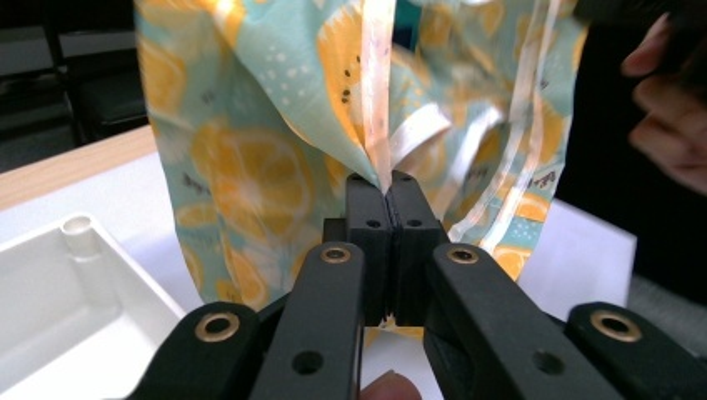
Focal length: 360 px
depth of the spot at (667, 280): 111.7 centimeters
nearest to cam (the spot at (339, 280)|the spot at (225, 180)): the spot at (339, 280)
nearest pick (the spot at (689, 85), the spot at (557, 302)): the spot at (689, 85)
viewer distance to the spot at (676, 152): 22.6 centimeters
the spot at (47, 302) camera distance: 24.5 centimeters
line length the spot at (667, 280) to the spot at (676, 152): 121.5 centimeters
